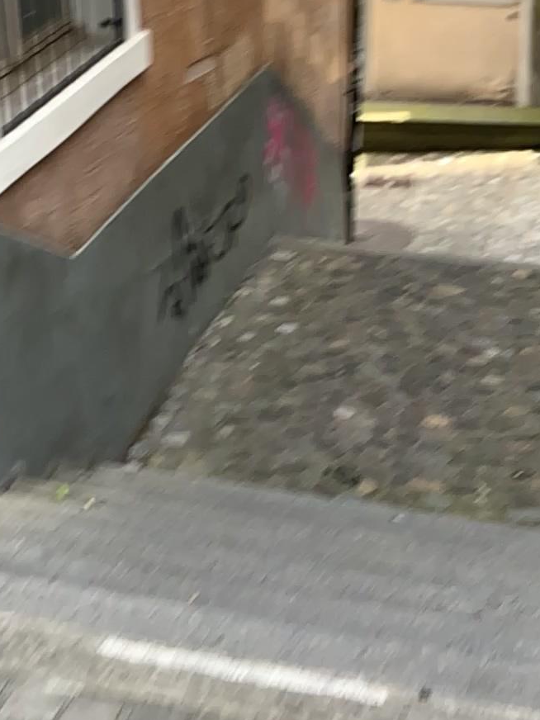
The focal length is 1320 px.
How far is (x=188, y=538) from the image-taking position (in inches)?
145

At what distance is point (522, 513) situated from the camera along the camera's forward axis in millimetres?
4771

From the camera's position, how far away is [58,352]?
14.9ft

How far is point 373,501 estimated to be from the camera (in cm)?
481

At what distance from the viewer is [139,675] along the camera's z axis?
2.33 metres

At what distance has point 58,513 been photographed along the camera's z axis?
12.5 ft

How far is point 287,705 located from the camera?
2.24 m

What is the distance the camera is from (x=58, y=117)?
14.2 ft

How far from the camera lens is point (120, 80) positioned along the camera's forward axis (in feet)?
15.8
